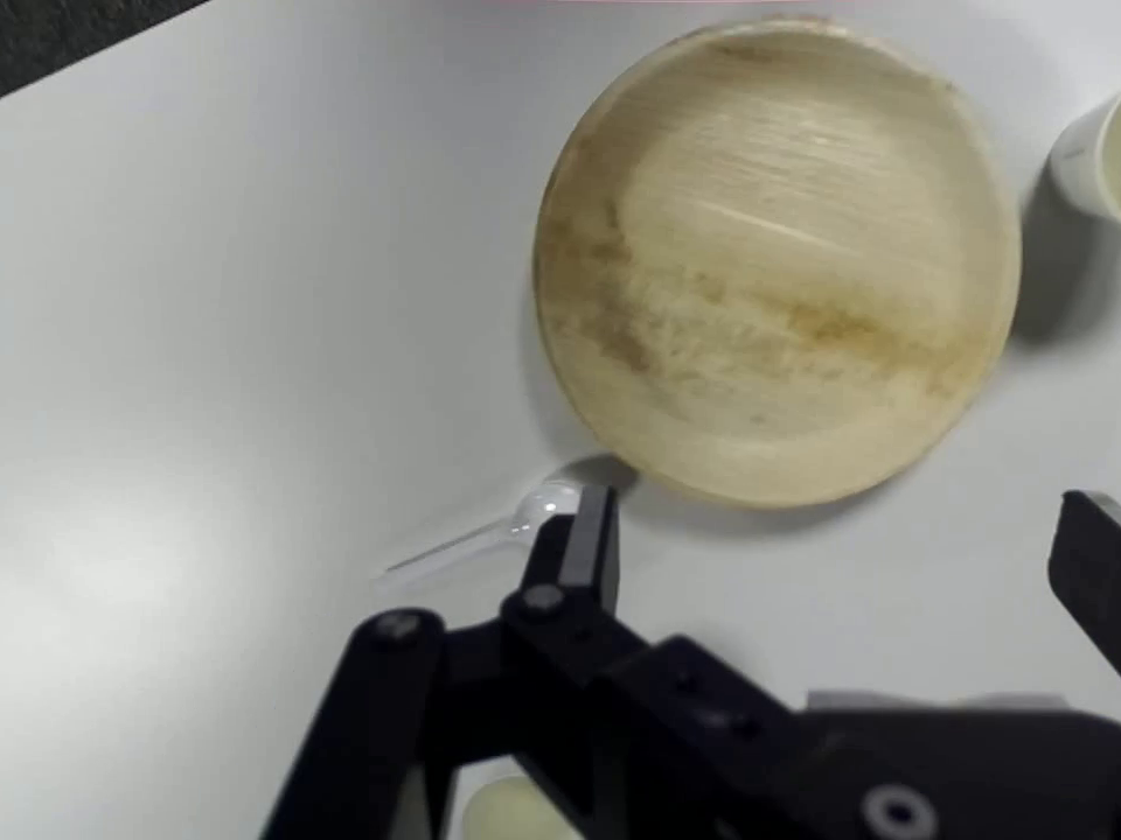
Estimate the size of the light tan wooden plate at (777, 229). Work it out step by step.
Physical size ≈ 25.1 cm
Opposite edges: (676, 487), (873, 44)
Size in the image = √((873 - 676)² + (487 - 44)²) = 485 px
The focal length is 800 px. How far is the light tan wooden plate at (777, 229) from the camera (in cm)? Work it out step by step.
Distance from the camera = focal length · physical size / size in the image = 800 · 25.1 / 485 = 41.4 cm
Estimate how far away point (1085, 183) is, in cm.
38.7
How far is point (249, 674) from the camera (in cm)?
56.2
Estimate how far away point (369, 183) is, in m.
0.471
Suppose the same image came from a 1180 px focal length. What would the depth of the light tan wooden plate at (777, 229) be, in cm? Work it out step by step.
Distance from the camera = focal length · physical size / size in the image = 1180 · 25.1 / 485 = 61.1 cm
